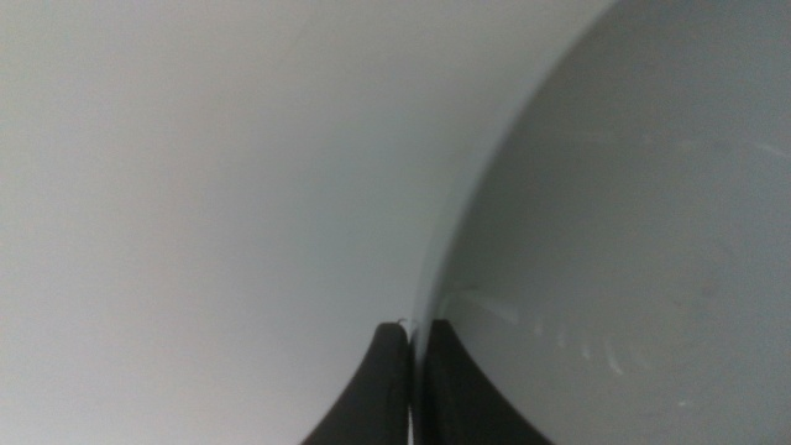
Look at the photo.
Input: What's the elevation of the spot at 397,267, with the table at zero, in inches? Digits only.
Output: 0.0
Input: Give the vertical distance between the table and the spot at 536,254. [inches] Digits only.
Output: 1.6
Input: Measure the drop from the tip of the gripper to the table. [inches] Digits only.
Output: 2.2
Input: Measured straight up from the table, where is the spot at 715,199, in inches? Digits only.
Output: 1.5
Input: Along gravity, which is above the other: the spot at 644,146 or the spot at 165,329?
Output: spot at 644,146
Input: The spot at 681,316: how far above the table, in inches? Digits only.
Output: 1.5
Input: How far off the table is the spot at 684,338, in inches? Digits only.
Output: 1.5
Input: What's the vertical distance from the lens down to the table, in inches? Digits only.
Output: 6.3
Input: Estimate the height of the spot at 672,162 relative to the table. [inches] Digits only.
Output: 1.5
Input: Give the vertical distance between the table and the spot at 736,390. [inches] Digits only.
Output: 1.3
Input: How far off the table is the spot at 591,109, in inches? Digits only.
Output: 1.5
